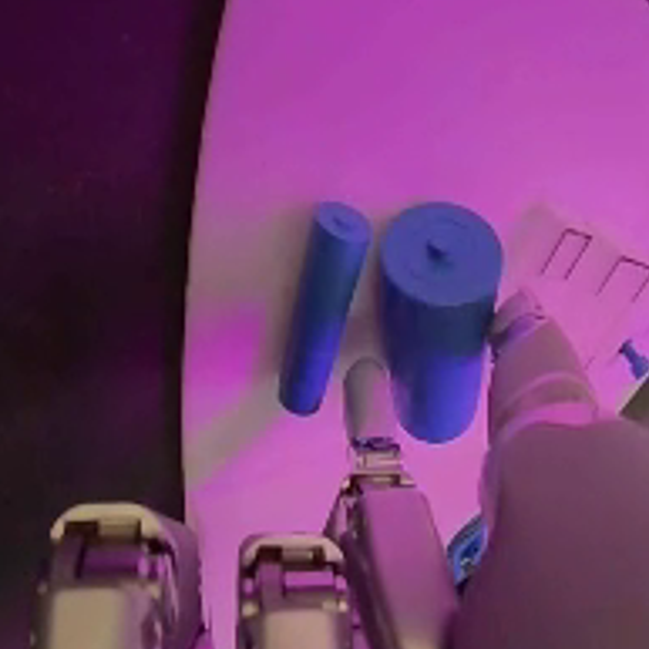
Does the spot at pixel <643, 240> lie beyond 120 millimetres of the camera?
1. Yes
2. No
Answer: 1
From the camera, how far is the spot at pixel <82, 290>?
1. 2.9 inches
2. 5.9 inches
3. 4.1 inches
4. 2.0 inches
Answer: 3
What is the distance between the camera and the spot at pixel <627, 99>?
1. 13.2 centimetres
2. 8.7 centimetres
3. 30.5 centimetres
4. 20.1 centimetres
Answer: 1
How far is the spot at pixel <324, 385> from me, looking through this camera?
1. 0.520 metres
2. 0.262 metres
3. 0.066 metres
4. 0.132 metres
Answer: 4
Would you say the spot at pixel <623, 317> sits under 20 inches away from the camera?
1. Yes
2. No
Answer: 1
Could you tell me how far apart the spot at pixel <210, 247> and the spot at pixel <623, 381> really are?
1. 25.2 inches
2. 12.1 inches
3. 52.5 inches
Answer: 2
